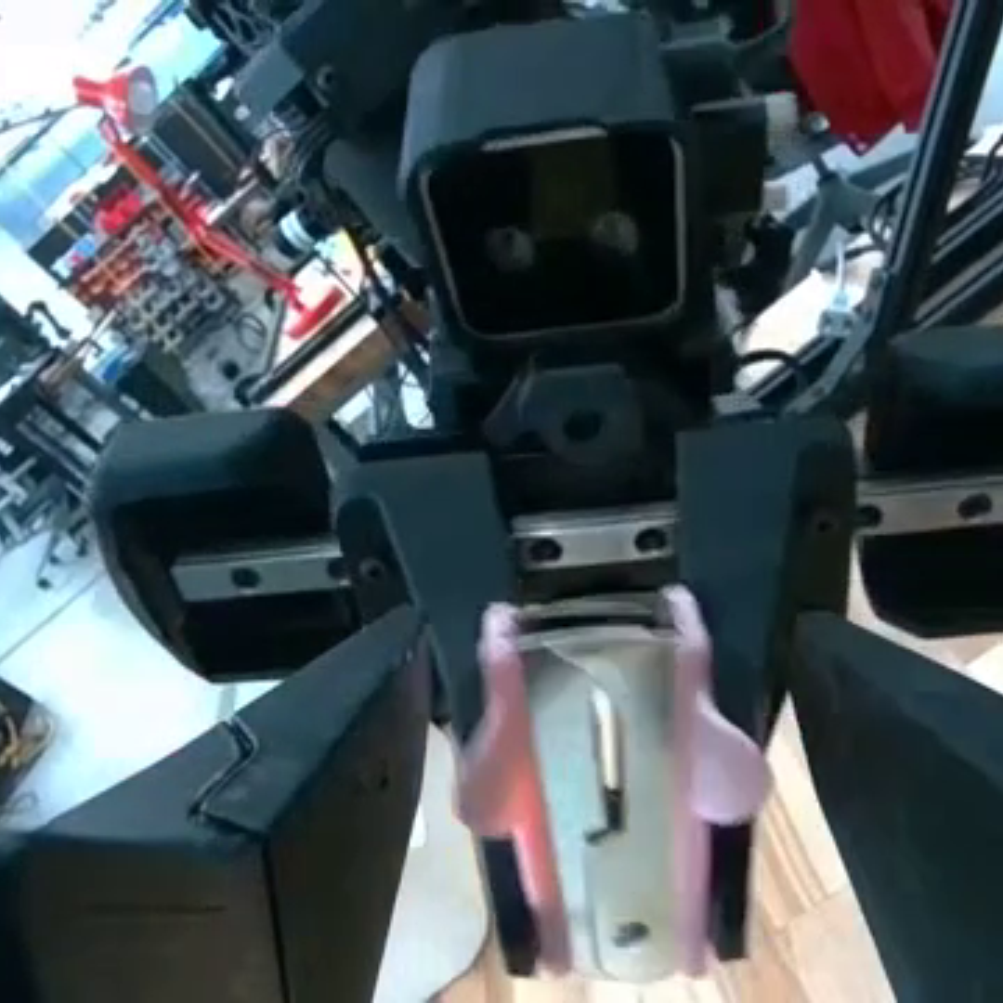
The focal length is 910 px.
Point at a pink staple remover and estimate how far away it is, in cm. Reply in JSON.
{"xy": [611, 764], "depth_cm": 9.4}
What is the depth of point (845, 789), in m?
0.09
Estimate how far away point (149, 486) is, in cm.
16.1
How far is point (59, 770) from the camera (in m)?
3.35
